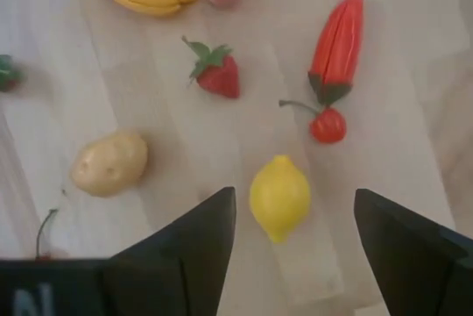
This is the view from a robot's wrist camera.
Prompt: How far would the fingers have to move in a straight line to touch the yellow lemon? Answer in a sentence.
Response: That's about 7.8 cm.

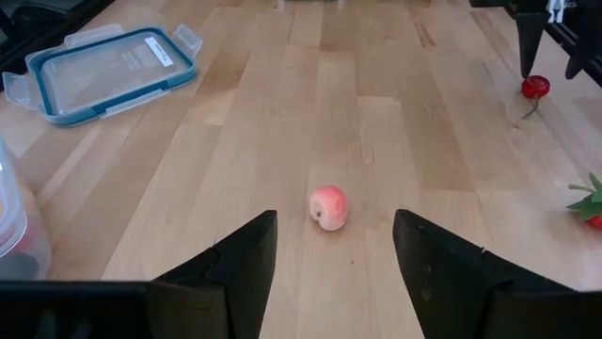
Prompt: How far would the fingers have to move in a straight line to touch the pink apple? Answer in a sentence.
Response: That's about 11.1 cm.

